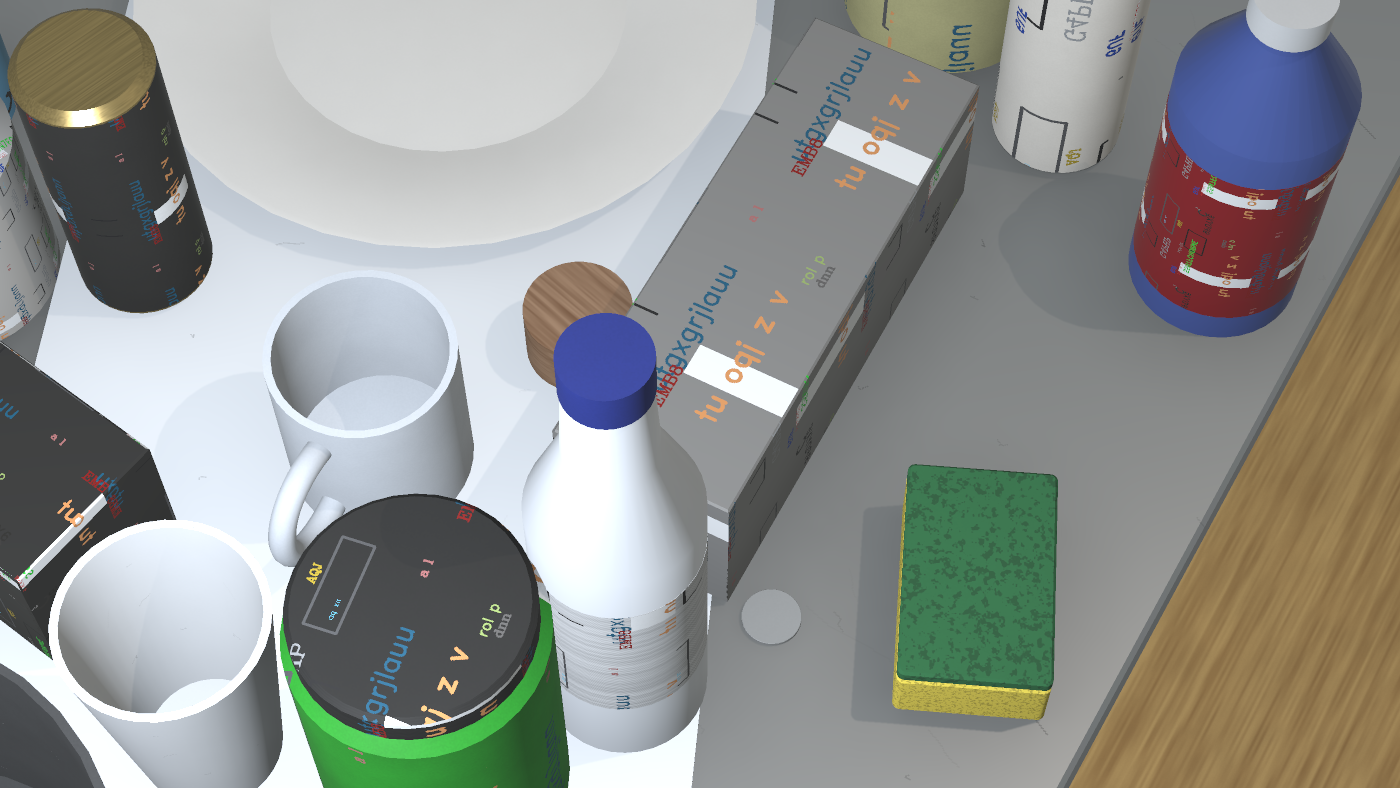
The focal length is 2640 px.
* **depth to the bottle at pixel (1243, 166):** 94.3 centimeters
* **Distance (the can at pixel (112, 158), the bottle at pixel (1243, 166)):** 40.7 centimeters
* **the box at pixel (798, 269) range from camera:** 97.0 centimeters
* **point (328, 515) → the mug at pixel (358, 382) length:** 7.0 centimeters
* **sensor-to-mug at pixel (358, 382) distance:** 102.7 centimeters
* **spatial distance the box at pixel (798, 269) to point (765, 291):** 1.6 centimeters
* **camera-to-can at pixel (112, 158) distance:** 95.3 centimeters
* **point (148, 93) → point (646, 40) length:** 24.1 centimeters
